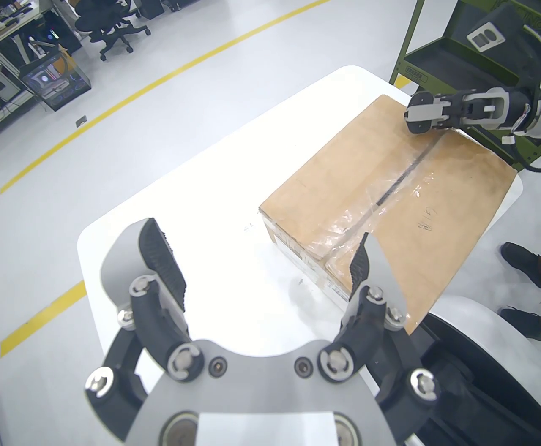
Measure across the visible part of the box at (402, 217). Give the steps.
Actual span ≈ 24.1 cm
Edges: (314, 155), (464, 261)
Span in pixels = √((464 - 314)² + (261 - 155)²) = 184 px
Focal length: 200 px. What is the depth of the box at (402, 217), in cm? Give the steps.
Depth = focal length · actual span / span in pixels = 200 · 24.1 / 184 = 26.2 cm
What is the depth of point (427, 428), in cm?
50.9
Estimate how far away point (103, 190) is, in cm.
142.6
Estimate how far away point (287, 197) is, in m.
0.298
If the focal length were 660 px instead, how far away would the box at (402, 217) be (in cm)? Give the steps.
Depth = focal length · actual span / span in pixels = 660 · 24.1 / 184 = 86.4 cm
